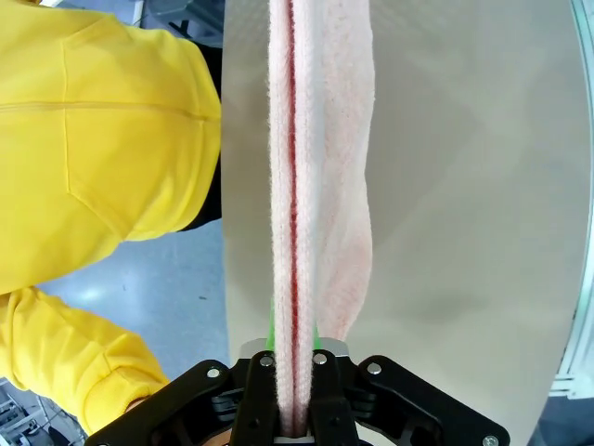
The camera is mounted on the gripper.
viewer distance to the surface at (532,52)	36 cm
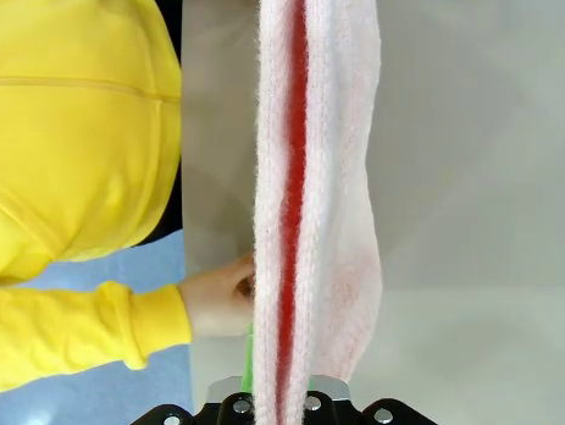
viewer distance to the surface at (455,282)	46 cm
